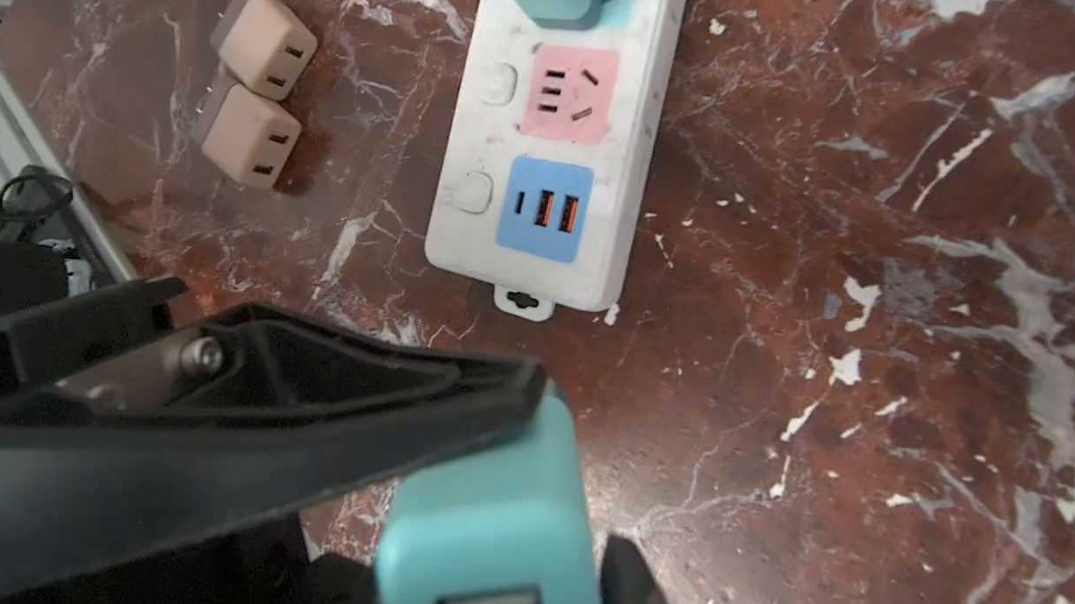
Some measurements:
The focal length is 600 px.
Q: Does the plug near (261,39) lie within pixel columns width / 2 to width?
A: No.
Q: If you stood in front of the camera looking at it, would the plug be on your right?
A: Yes.
